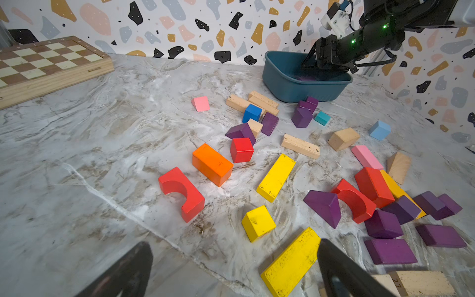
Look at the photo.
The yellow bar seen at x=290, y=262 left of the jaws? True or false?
false

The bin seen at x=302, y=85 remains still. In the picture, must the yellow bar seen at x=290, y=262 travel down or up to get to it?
up

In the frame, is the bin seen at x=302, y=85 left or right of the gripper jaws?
right

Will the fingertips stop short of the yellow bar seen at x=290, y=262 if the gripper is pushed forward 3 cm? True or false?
true

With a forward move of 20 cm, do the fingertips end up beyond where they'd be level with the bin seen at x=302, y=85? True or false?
false

